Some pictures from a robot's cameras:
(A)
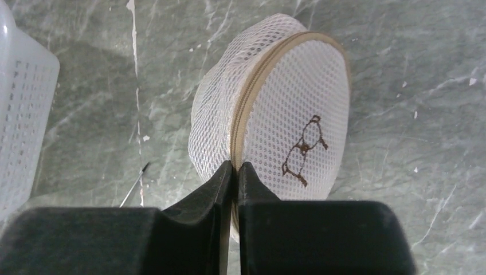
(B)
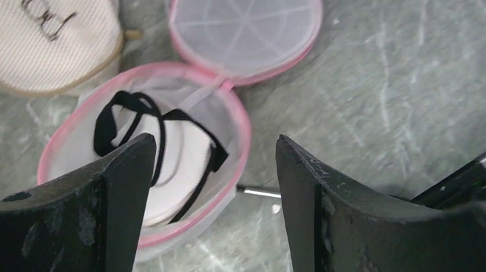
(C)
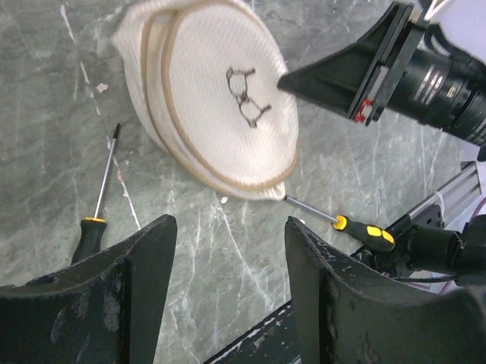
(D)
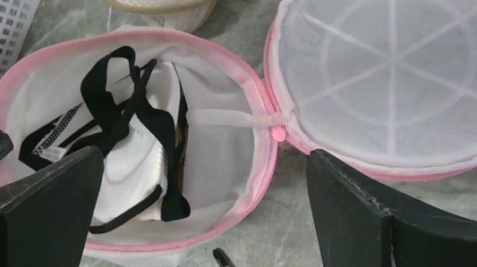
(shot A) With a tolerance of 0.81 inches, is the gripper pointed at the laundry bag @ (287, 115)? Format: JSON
{"estimate": false}
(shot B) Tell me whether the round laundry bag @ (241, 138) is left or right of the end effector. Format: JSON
{"estimate": "right"}
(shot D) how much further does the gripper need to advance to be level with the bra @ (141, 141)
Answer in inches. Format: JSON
{"estimate_in": 1.7}
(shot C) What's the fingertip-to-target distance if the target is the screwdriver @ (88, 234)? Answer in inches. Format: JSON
{"estimate_in": 5.3}
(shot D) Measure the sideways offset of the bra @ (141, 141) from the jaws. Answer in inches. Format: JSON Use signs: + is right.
{"right_in": -1.5}
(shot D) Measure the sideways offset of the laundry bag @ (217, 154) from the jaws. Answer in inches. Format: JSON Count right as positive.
{"right_in": 0.2}
